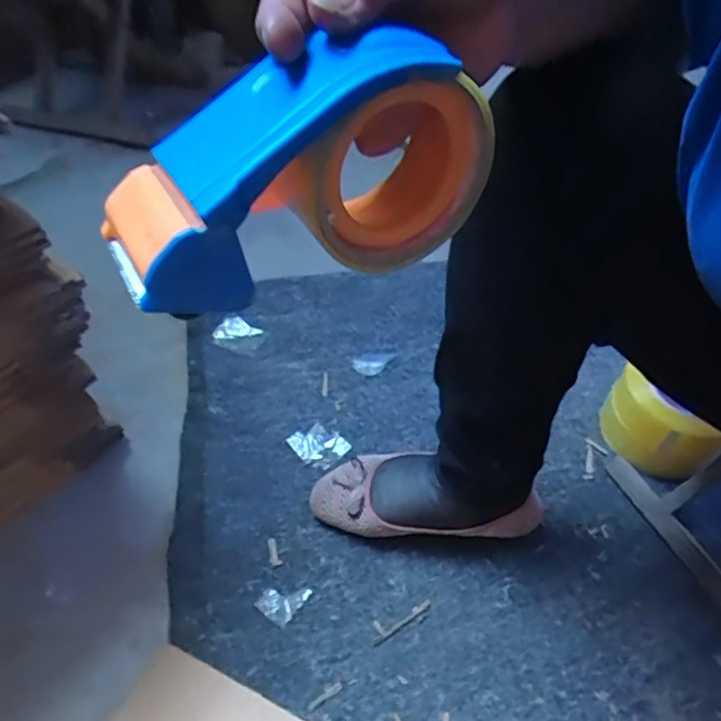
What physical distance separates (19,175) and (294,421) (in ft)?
2.680

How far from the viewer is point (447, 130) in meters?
0.262

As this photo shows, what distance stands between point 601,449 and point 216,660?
48.6 centimetres

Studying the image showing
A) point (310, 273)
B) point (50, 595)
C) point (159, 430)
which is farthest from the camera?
point (310, 273)

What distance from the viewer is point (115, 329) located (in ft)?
2.944

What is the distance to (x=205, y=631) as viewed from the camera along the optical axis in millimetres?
599

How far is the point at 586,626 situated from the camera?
0.599 m

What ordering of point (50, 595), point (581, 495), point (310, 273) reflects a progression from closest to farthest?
point (50, 595), point (581, 495), point (310, 273)

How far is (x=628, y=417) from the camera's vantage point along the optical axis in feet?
2.314

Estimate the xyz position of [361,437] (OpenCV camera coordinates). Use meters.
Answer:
(0.001, 0.094, 0.736)

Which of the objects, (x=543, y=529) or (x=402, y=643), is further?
(x=543, y=529)

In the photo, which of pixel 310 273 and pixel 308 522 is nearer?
pixel 308 522

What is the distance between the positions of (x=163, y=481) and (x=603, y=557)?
50.9 cm

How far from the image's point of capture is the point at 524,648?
58.5 centimetres

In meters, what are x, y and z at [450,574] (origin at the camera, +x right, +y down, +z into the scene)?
(0.093, 0.222, 0.628)

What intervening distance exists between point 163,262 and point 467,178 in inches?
5.57

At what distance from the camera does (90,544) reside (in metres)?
0.657

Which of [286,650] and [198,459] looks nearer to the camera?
[286,650]

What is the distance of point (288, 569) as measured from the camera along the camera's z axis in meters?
0.632

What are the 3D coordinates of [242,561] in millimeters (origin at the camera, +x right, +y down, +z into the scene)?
(-124, 210, 633)

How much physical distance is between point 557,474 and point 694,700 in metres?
0.245

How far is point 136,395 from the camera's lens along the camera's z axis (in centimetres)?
81.1

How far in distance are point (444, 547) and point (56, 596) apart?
1.331 feet
